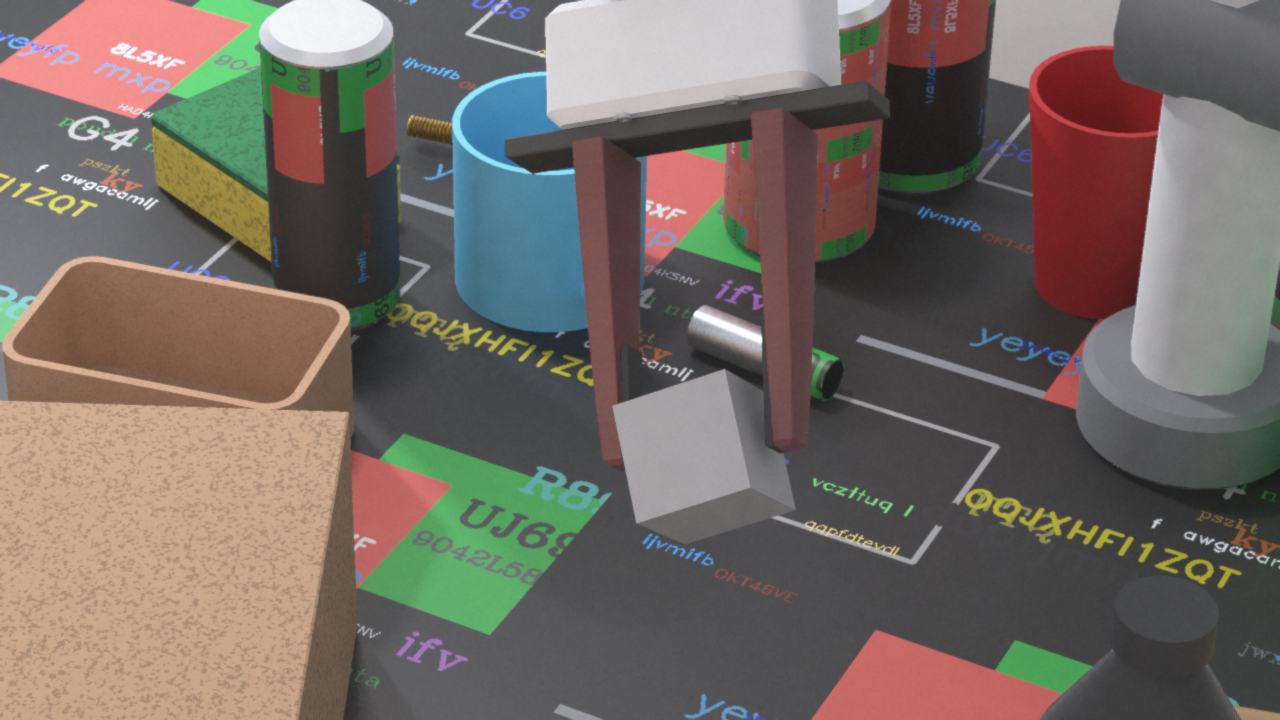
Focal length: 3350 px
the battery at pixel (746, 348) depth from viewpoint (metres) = 1.4
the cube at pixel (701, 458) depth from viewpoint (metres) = 0.9
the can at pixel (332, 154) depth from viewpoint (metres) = 1.3
